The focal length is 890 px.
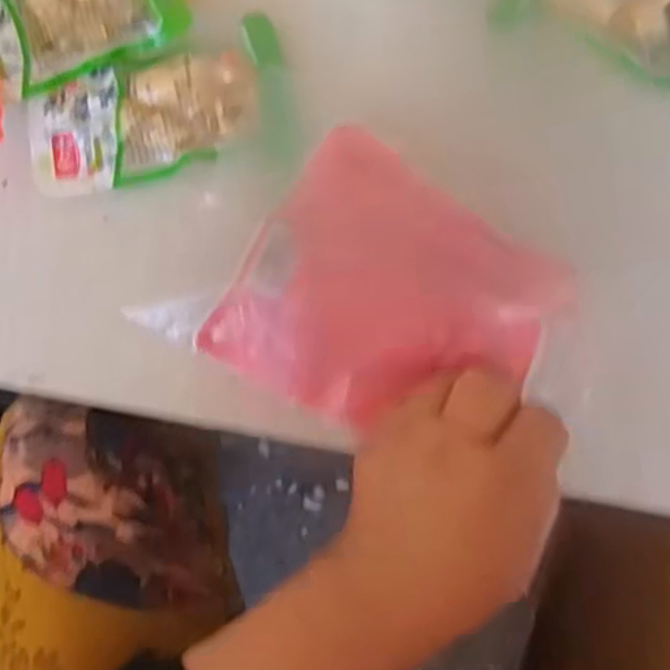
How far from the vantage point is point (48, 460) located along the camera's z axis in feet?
1.326

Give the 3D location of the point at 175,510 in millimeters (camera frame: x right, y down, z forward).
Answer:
(-76, 81, 427)

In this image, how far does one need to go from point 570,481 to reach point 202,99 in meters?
0.238

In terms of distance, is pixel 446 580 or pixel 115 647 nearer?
pixel 446 580

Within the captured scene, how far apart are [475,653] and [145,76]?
23.86 inches

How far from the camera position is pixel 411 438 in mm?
362

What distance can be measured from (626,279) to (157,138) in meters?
0.231

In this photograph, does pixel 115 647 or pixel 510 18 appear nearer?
pixel 115 647

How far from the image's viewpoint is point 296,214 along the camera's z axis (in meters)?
0.392

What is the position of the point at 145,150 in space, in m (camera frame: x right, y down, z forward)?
(-0.090, -0.088, 0.411)

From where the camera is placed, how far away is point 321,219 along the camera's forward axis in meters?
0.393

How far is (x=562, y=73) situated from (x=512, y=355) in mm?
145

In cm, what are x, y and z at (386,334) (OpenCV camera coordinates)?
(2.1, -0.1, 39.0)

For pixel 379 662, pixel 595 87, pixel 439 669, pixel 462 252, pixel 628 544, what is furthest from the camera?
pixel 439 669

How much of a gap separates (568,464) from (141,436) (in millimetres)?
195

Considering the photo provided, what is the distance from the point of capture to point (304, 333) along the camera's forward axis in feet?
1.269

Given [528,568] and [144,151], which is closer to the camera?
[528,568]

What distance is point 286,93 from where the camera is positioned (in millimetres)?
426

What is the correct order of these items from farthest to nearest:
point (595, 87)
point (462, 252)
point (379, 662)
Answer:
point (595, 87), point (462, 252), point (379, 662)

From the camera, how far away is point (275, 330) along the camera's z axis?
386mm

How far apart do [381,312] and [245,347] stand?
6.0 centimetres

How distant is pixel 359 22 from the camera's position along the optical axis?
0.449 meters

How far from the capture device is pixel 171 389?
39.9 centimetres
